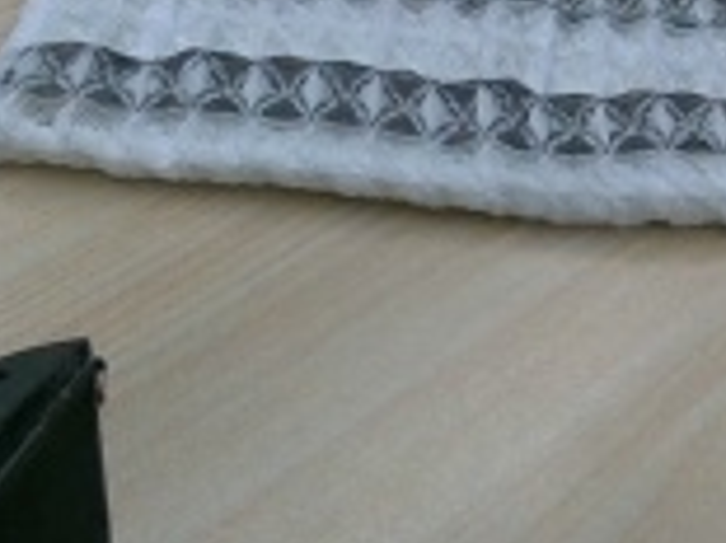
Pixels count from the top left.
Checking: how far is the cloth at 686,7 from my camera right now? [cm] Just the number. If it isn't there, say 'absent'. 19.8
